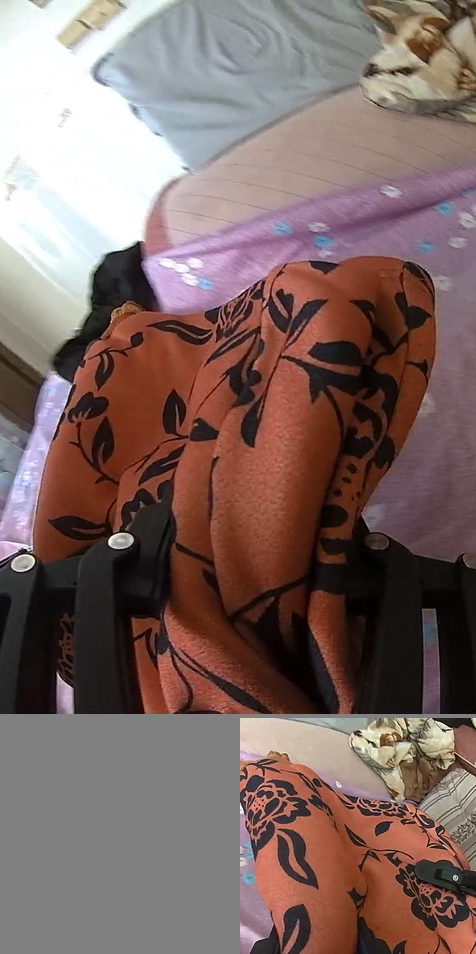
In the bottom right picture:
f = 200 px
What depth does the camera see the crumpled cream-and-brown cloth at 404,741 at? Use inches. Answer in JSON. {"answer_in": 28.4}
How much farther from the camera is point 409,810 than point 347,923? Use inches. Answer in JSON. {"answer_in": 5.7}
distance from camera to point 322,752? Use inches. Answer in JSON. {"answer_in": 22.1}
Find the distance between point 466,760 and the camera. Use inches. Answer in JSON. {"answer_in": 29.5}
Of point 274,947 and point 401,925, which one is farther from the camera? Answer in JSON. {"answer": "point 401,925"}
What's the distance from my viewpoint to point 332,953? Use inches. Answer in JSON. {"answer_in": 3.0}
